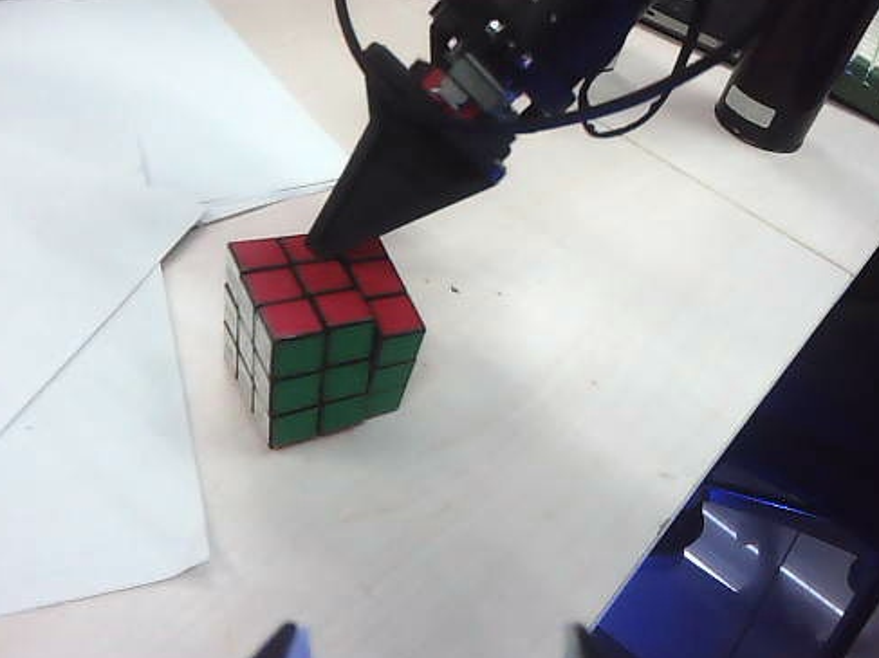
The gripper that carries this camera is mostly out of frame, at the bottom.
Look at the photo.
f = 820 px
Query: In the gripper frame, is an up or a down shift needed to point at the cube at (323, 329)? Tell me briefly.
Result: Go down.
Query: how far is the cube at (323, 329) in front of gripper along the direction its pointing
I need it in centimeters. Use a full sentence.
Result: The forward offset of the cube at (323, 329) from the gripper's fingertips along the gripper's axis is 18.1 cm.
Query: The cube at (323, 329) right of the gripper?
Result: No.
